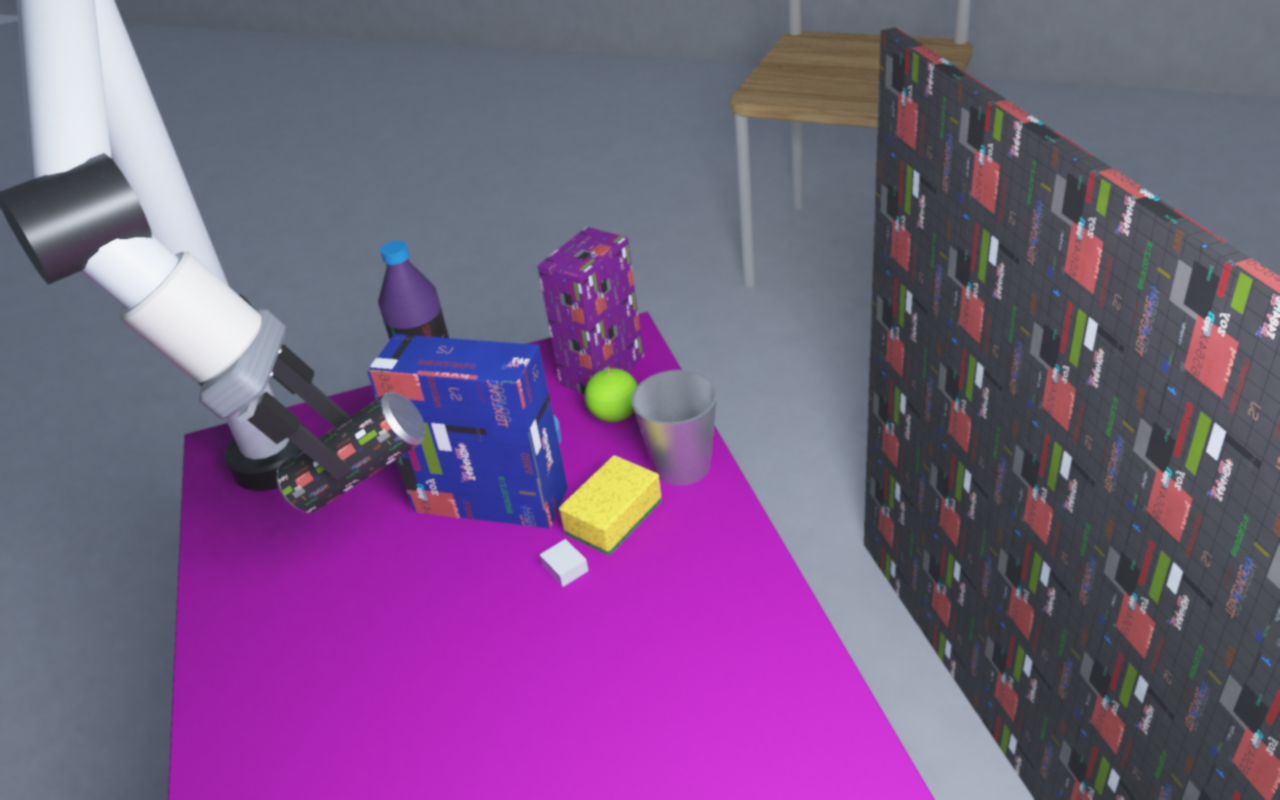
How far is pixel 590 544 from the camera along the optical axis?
1108 mm

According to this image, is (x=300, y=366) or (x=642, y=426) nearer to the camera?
(x=300, y=366)

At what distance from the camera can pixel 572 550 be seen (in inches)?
42.84

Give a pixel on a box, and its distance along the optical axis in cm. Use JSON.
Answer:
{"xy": [476, 428], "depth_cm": 106.9}

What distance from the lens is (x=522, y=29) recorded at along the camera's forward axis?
3.868 metres

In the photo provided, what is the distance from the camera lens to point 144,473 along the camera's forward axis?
2244 mm

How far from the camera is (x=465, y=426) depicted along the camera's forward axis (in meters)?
1.072

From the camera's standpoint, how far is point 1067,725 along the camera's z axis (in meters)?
1.331

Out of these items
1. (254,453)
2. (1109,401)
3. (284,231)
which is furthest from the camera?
(284,231)

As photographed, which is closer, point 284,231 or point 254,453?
point 254,453

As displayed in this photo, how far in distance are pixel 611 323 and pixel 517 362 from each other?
0.252m

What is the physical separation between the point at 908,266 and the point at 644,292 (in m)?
1.213

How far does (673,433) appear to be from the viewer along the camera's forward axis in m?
1.108

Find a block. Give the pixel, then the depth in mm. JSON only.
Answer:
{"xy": [564, 562], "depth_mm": 1077}

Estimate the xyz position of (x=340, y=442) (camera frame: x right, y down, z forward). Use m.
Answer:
(-0.259, 0.037, 0.931)

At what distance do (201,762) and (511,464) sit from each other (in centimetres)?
38.8

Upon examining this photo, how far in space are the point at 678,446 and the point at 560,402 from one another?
9.12 inches

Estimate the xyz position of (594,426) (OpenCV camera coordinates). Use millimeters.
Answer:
(-53, 31, 1262)

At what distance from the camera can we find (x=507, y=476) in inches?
43.42
